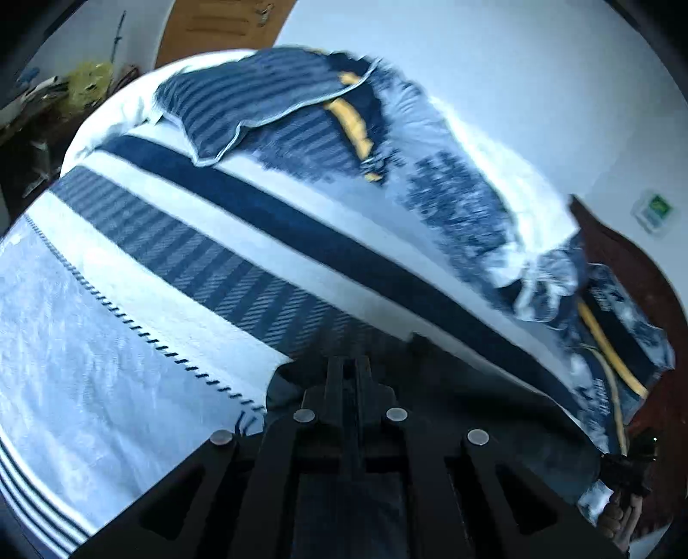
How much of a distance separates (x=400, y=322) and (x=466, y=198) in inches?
15.75

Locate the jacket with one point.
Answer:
(473, 387)

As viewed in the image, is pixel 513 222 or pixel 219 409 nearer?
pixel 219 409

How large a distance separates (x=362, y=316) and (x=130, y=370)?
31.1 cm

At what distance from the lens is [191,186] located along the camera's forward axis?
376mm

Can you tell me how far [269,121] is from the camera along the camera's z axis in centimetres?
45.2

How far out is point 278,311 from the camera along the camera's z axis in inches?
12.75

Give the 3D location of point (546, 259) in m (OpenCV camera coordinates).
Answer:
(0.633, -0.117, 0.646)

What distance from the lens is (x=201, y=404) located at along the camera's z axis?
21.7 centimetres

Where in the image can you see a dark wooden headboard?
[637,267]

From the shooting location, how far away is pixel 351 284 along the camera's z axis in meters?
0.406

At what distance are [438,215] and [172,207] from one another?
59.2 centimetres

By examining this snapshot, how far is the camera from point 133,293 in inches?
9.43

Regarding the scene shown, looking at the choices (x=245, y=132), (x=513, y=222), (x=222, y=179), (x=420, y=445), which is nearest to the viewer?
(x=420, y=445)

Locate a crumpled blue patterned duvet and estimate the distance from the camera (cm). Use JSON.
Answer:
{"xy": [323, 112], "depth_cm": 50.8}

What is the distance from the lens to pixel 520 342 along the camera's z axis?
56.1cm

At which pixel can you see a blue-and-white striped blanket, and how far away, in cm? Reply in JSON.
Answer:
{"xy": [129, 301], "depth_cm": 23.2}

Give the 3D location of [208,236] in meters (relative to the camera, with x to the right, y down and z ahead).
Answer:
(-0.197, -0.086, 0.337)

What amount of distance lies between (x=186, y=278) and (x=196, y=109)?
1.327ft

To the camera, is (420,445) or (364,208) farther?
(364,208)

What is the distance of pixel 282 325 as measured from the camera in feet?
1.031
